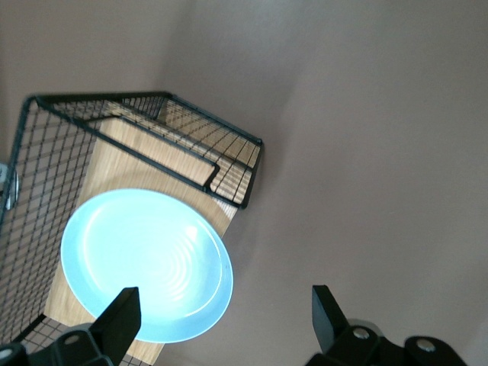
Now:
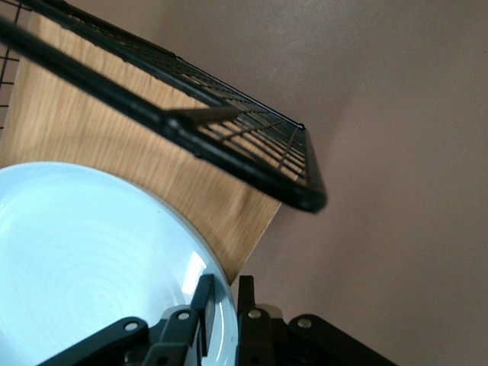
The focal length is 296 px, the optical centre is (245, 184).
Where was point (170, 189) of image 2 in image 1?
[185, 194]
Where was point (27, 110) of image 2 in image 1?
[101, 162]
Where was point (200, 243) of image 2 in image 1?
[203, 221]
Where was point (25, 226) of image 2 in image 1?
[104, 224]
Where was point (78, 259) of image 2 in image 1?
[136, 238]
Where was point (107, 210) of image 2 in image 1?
[152, 210]
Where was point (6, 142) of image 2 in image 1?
[89, 180]
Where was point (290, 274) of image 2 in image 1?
[259, 237]
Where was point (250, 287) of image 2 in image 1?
on the gripper
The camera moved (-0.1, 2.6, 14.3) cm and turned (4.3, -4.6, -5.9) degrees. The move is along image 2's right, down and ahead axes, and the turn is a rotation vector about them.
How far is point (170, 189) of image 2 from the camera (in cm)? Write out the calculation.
Same point in image 1: (185, 194)
Lens distortion: small
Without the rotation = (185, 194) rotated by (-4.3, 4.6, 5.9) degrees = (207, 211)
Parallax in x = 207 - 170 = 37 px
Pixels from centre = 207 - 245 = -38 px
Depth = (focal length · move right - pixels from centre · move ahead) / parallax = (296 · (-0.1) - (-38) · 14.3) / 37 = (-29.6 - (-543.4)) / 37 = 513.8 / 37 = 13.9 cm
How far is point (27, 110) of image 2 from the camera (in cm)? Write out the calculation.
Same point in image 1: (101, 162)
Lens distortion: small
Without the rotation = (101, 162) rotated by (-4.3, 4.6, 5.9) degrees = (132, 172)
Parallax in x = 132 - 27 = 105 px
Pixels from centre = 132 - 245 = -113 px
Depth = (focal length · move right - pixels from centre · move ahead) / parallax = (296 · (-0.1) - (-113) · 14.3) / 105 = (-29.6 - (-1615.9)) / 105 = 1586.3 / 105 = 15.1 cm
